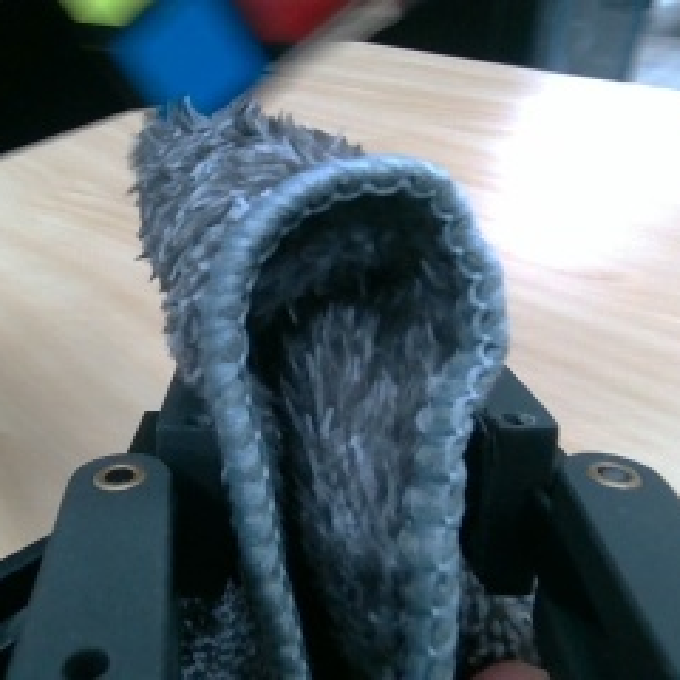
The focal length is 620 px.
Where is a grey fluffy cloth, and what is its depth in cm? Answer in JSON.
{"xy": [324, 262], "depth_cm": 7.7}
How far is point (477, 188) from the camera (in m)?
0.331
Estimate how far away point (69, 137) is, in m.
0.457
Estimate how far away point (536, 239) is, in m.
0.285
